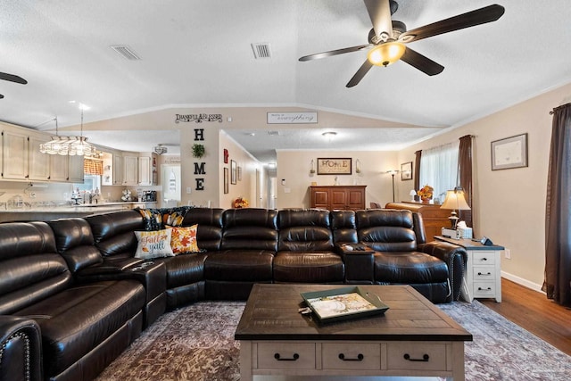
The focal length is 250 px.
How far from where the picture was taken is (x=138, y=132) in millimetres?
4965

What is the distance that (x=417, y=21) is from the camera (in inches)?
91.4

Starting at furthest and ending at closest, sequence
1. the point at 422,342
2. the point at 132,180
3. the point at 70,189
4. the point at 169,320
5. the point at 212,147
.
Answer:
the point at 132,180, the point at 70,189, the point at 212,147, the point at 169,320, the point at 422,342

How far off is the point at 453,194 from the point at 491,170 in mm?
1070

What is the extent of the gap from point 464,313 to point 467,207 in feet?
4.42

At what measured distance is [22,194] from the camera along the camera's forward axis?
15.9ft

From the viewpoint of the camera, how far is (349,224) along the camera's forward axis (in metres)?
3.42

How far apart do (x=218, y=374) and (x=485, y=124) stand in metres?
4.71

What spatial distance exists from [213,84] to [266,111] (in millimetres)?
1144

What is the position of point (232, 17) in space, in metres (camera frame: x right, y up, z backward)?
(-0.50, 1.64, -2.39)

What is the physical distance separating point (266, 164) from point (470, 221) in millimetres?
7812

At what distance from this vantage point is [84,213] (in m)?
4.12

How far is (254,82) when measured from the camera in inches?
148

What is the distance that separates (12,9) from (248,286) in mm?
3406

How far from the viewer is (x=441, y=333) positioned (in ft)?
4.27

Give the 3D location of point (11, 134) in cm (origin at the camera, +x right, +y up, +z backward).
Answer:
(-470, 96, -432)

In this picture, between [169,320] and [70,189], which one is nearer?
[169,320]

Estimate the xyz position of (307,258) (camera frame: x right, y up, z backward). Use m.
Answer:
(0.25, -0.77, -2.87)

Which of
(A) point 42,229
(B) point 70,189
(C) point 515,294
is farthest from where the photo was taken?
(B) point 70,189

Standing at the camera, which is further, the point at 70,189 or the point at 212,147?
the point at 70,189

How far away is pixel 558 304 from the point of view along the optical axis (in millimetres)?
2689

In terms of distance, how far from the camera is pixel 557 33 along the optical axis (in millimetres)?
2180

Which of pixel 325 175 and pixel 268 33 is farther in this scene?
pixel 325 175
